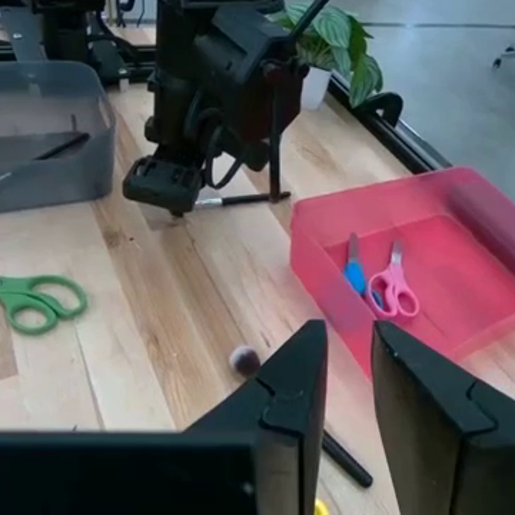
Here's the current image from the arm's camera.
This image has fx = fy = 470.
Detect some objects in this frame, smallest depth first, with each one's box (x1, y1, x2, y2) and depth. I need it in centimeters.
- black makeup brush: [229, 346, 373, 488], 36.5 cm
- pink scissors: [365, 240, 421, 319], 46.2 cm
- blue scissors: [345, 233, 382, 305], 46.6 cm
- green potted plant: [272, 3, 383, 110], 59.8 cm

